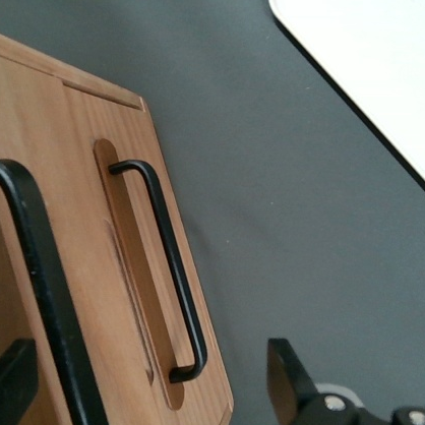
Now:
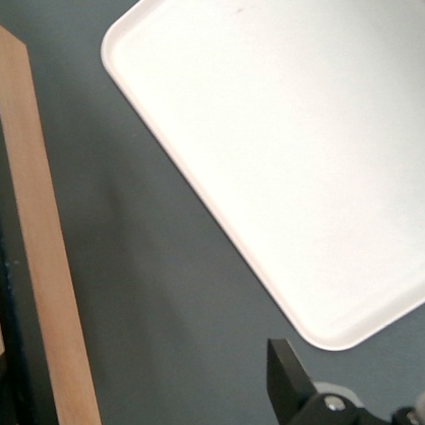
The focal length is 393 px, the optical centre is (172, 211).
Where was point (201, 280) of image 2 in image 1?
[403, 235]
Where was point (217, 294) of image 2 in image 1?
[422, 250]
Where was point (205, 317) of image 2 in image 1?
[408, 275]
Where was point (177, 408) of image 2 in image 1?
[374, 368]
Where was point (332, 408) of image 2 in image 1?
on the gripper
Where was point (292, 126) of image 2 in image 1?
out of view
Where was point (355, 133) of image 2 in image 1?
out of view
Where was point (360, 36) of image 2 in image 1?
out of view
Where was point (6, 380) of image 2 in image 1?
on the gripper
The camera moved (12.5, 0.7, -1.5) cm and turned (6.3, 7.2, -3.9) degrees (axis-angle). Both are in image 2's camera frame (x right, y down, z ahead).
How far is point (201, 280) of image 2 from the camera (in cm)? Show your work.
Same point in image 1: (403, 235)
Lens distortion: small
Corrected for the turn = (403, 235) rotated by (-6.3, -7.2, 3.9) degrees = (340, 289)
Shift in x = 340 - 201 = 139 px
Pixels from centre = 340 - 172 = 168 px
Depth = (focal length * move right - pixels from centre * move ahead) / shift = (393 * 12.5 - 168 * (-1.5)) / 139 = (4912.5 - (-252)) / 139 = 5164.5 / 139 = 37.2 cm
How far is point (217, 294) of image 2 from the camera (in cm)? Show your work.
Same point in image 1: (422, 250)
Lens distortion: small
Corrected for the turn = (422, 250) rotated by (-6.3, -7.2, 3.9) degrees = (357, 305)
Shift in x = 357 - 217 = 140 px
Pixels from centre = 357 - 172 = 185 px
Depth = (focal length * move right - pixels from centre * move ahead) / shift = (393 * 12.5 - 185 * (-1.5)) / 140 = (4912.5 - (-277.5)) / 140 = 5190 / 140 = 37.1 cm
